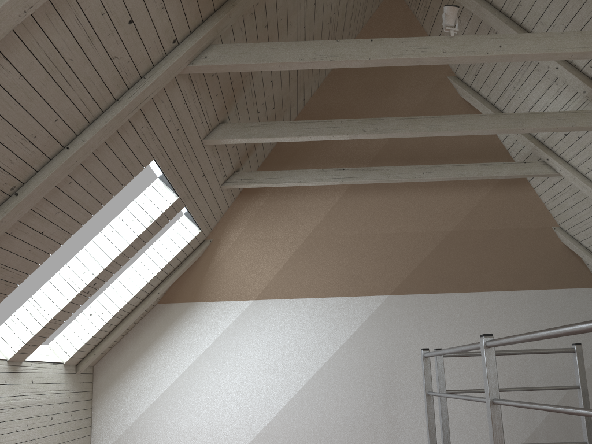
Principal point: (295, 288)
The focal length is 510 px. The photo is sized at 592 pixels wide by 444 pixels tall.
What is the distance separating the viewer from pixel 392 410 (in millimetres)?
3651

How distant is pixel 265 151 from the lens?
10.6 feet

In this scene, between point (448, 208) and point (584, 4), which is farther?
point (448, 208)

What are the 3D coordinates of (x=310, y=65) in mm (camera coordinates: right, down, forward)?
(56, -842, 1923)

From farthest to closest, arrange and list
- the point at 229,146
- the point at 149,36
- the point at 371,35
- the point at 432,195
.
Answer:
the point at 432,195, the point at 371,35, the point at 229,146, the point at 149,36

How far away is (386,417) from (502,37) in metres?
2.55

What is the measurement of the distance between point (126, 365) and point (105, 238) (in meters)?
1.31

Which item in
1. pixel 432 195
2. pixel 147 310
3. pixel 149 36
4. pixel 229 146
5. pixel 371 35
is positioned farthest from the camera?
pixel 147 310

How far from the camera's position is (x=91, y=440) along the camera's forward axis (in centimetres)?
362

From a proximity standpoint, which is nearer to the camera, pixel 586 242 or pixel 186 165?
pixel 186 165

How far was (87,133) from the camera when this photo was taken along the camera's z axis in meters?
1.78

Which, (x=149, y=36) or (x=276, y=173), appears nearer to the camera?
(x=149, y=36)

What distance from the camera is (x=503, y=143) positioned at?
330cm

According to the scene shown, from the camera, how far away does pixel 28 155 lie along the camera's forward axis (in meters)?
1.67

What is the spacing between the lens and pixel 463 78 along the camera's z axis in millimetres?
3092

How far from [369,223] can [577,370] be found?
165 cm

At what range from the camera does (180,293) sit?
3758 millimetres

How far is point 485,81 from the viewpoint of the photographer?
2974 mm

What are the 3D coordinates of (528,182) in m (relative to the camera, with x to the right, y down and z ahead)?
(1.57, -0.71, 3.43)

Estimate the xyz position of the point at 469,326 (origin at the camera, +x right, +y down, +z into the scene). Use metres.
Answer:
(1.28, 0.29, 3.75)

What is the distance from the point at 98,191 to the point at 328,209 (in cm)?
173

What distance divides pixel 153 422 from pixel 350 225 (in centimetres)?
198

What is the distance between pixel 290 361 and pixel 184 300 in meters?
0.91
